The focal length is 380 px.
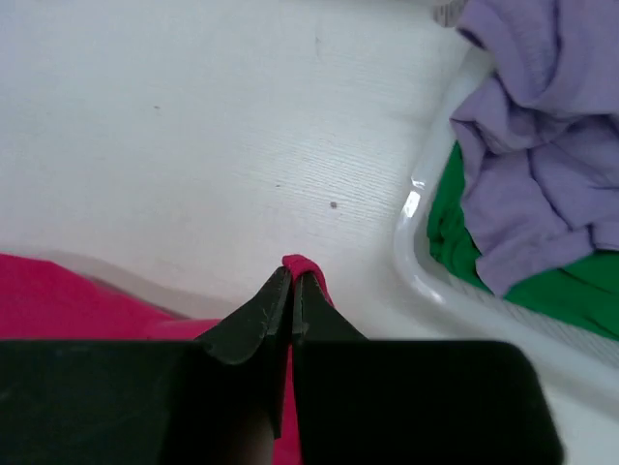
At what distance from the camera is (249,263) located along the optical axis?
373 mm

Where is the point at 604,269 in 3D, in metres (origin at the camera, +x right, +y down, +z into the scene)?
(0.226, 0.024, 0.287)

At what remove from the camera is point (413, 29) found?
1.243ft

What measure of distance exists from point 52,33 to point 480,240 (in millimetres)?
530

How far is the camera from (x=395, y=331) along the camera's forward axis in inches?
13.45

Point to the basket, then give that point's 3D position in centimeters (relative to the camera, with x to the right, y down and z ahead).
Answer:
(418,254), at (7.3, 1.1, 25.6)

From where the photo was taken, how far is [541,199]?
0.286m

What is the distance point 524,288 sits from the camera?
0.940 ft

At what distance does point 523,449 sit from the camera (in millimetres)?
29

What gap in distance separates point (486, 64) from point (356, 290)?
0.679 ft

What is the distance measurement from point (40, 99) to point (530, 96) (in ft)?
1.659

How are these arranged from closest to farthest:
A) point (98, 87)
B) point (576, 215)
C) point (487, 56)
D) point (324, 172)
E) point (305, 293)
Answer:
point (305, 293) → point (487, 56) → point (576, 215) → point (324, 172) → point (98, 87)

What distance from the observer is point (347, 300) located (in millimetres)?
353

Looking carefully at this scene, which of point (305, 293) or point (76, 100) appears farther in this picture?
point (76, 100)

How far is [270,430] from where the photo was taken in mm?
92

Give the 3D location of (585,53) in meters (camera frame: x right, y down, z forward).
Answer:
(0.186, -0.124, 0.252)

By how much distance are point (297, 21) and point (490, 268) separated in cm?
31.8

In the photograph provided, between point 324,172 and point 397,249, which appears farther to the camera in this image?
point 324,172
